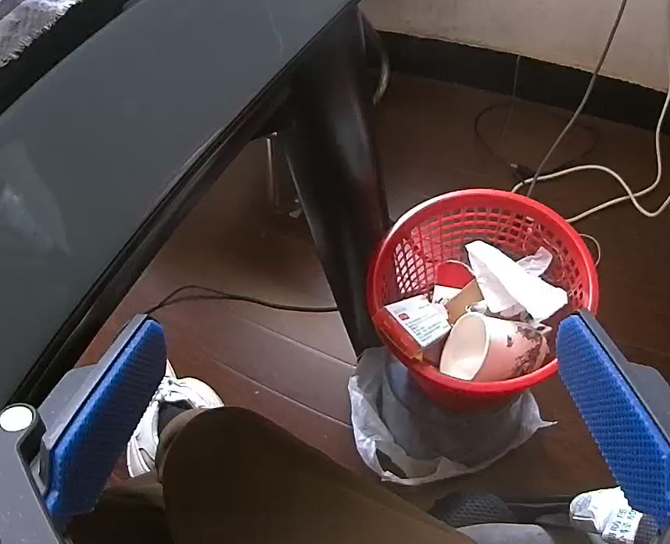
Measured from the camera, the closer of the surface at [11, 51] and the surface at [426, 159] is the surface at [11, 51].
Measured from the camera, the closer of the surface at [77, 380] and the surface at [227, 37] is the surface at [77, 380].
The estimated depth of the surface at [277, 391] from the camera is 0.826 metres.
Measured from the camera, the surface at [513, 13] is 0.925 metres away.
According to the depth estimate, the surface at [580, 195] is 0.915 metres from the camera.
